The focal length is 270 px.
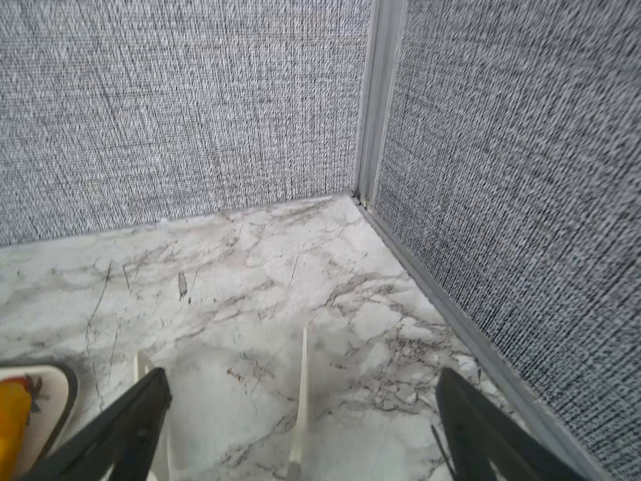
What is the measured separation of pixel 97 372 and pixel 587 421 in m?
0.468

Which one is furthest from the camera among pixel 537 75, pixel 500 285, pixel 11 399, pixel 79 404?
pixel 500 285

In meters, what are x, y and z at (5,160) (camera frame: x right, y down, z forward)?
(-0.450, -0.105, 0.356)

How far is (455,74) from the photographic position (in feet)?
1.103

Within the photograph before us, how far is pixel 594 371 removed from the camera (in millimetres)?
257

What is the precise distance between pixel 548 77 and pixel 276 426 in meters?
0.371

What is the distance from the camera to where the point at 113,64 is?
333 mm

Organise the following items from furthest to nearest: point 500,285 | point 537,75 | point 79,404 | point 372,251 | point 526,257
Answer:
point 372,251 > point 500,285 > point 526,257 > point 537,75 > point 79,404

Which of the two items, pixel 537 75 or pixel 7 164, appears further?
pixel 7 164

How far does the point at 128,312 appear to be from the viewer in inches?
12.16

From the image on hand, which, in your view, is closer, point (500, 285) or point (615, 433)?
point (615, 433)

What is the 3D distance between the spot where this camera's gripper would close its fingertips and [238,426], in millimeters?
178

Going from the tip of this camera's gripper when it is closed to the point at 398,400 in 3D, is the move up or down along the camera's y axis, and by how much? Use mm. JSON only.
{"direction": "down", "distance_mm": 85}

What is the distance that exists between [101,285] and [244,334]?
8.24 inches

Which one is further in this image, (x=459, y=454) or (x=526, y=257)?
(x=526, y=257)

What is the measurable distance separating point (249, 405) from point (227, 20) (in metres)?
0.426

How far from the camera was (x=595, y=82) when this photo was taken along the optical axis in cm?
21.9

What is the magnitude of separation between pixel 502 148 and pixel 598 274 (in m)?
0.139

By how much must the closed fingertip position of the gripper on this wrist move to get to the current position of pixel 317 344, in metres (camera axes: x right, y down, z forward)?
(-0.005, 0.054, 0.192)

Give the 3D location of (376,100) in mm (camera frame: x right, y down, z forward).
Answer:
(94, -222, 459)

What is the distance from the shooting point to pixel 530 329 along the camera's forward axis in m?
0.306

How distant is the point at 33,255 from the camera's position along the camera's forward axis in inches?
14.46

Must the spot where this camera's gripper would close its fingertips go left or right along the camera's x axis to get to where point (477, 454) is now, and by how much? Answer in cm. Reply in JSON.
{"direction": "right", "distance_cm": 4.1}

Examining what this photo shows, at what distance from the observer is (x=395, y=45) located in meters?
0.402

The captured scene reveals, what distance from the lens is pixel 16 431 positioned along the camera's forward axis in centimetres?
19.0

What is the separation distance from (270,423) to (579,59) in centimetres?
37.7

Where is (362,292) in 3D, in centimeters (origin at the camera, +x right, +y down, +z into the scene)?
(5.2, 6.0, 34.5)
